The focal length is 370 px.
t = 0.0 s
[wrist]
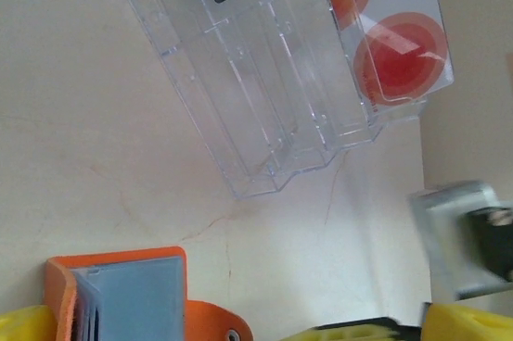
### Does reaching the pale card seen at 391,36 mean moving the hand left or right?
right

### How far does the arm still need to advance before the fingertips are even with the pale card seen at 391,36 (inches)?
6.4

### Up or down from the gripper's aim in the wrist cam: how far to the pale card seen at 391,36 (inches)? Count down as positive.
-2.4

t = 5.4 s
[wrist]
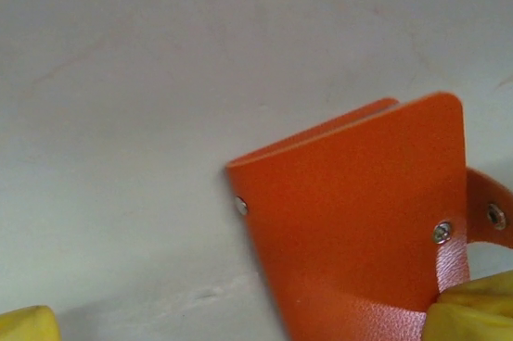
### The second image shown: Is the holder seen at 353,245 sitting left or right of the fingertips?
right

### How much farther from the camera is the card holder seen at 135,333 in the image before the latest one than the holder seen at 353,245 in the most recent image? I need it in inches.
1.9

